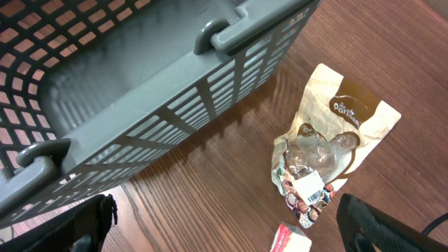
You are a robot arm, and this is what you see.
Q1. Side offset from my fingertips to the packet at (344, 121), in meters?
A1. Right by 0.178 m

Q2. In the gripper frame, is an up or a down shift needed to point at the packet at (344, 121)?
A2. Down

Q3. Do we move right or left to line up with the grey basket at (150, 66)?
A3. Left

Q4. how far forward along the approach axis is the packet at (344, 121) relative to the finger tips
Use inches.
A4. 9.1 in

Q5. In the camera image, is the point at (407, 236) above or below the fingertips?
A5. Below

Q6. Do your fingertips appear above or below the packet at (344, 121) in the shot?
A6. Below

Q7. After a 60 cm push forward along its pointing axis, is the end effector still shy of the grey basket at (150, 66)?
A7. No

